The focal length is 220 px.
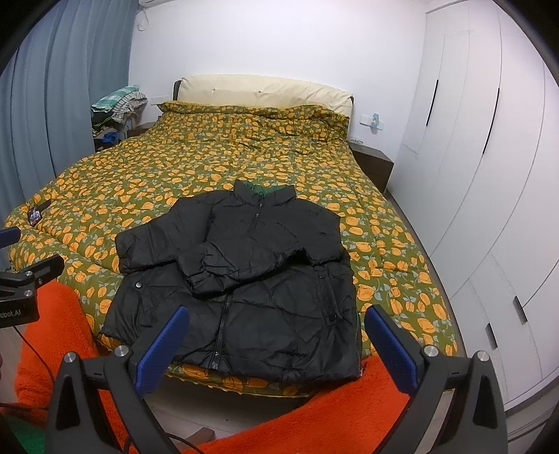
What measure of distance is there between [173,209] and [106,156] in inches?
38.05

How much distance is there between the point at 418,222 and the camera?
1457 millimetres

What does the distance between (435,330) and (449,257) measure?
3.282 ft

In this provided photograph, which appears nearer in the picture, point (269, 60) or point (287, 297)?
point (287, 297)

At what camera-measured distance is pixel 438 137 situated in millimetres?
1153

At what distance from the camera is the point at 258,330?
0.324m

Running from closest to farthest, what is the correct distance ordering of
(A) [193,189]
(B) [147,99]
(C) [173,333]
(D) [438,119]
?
1. (C) [173,333]
2. (A) [193,189]
3. (D) [438,119]
4. (B) [147,99]

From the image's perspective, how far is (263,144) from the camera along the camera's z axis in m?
1.296

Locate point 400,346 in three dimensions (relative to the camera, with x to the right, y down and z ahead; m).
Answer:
(0.052, 0.044, 0.071)

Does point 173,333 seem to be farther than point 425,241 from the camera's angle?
No

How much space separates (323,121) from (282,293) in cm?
160.1

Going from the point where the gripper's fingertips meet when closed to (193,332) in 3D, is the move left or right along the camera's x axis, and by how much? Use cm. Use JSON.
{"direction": "left", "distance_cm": 13.9}

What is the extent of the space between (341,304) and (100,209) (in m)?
0.799

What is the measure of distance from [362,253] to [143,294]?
0.556 m

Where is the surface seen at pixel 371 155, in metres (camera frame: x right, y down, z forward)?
(0.807, -0.718, 1.577)

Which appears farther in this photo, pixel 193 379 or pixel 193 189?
pixel 193 189

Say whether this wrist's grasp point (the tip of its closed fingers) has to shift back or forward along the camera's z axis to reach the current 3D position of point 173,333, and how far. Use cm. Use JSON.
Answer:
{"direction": "back", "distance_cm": 4.1}

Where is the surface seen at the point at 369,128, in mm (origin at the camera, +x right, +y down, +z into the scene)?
(903, -1097, 1734)

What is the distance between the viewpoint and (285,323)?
1.119 feet

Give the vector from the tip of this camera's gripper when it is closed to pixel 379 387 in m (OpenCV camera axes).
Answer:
(0.143, 0.168, 0.092)

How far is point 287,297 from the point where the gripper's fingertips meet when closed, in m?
0.268

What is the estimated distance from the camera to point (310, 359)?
292mm

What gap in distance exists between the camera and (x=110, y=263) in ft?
1.376

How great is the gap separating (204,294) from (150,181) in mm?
651

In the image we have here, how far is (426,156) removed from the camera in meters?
1.343

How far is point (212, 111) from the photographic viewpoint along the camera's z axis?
1.480m

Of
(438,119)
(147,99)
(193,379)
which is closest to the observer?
(193,379)
